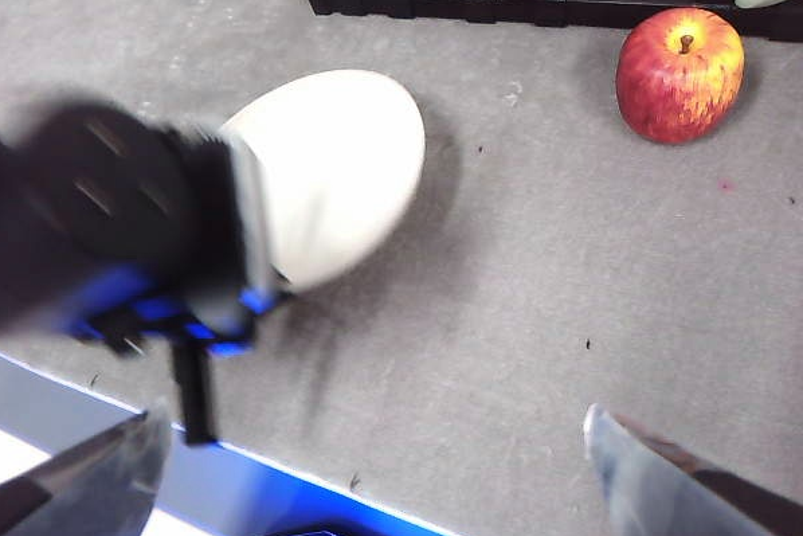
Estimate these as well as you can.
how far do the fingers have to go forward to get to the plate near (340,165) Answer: 35.4 cm
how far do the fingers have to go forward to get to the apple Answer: 25.1 cm
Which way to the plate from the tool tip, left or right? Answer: Left
